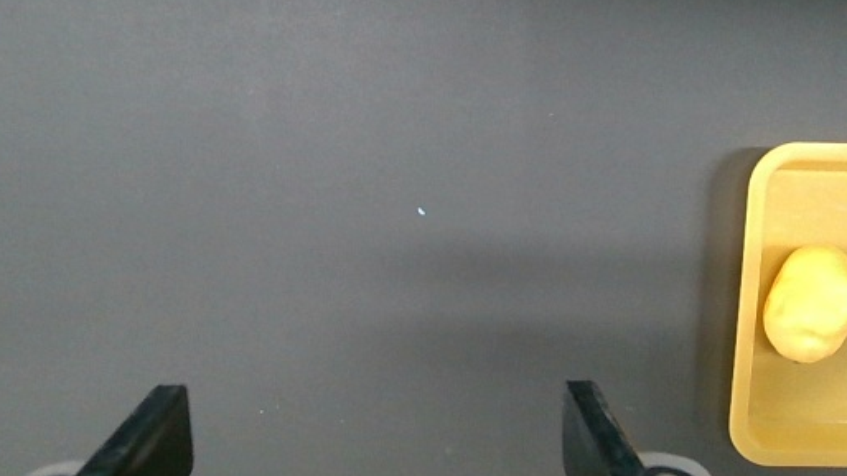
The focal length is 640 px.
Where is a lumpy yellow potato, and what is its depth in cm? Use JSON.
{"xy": [814, 300], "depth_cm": 48.1}
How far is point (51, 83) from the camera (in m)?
0.497
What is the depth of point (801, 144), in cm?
49.4
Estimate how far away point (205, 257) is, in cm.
51.2
